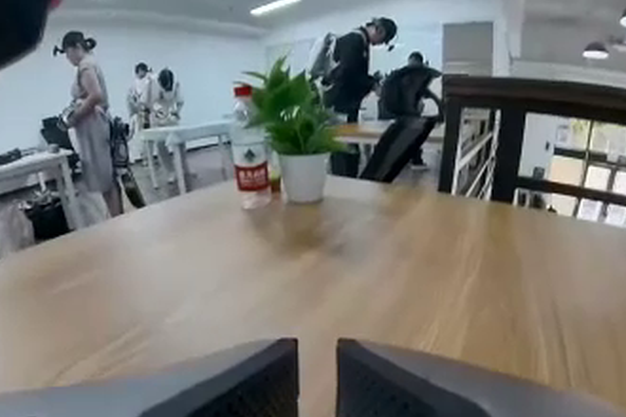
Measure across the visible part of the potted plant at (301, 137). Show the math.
Real span ≈ 29.8 cm
Edge pixels: (274, 64), (323, 195)
Apparent span = √((323 − 274)² + (195 − 64)²) = 140 px
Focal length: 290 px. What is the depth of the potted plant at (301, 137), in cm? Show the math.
Distance = focal length × real span / apparent span = 290 × 29.8 / 140 = 61.7 cm
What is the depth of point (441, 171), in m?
0.82
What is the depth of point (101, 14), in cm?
400.8
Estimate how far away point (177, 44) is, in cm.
547.5
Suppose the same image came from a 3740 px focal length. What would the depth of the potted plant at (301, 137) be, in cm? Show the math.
Distance = focal length × real span / apparent span = 3740 × 29.8 / 140 = 796.1 cm
